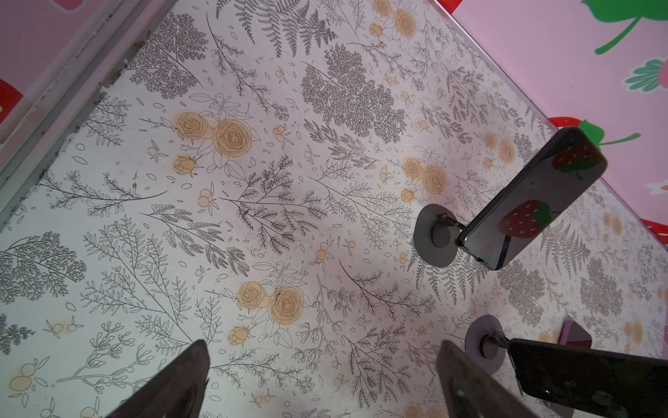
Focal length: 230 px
Prompt: Please report the offset of the dark phone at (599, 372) from the fingertips as a signed x, y, z triple in centimetres along the camera axes x right, y down, z forward.
Response: (28.1, 9.8, 14.4)

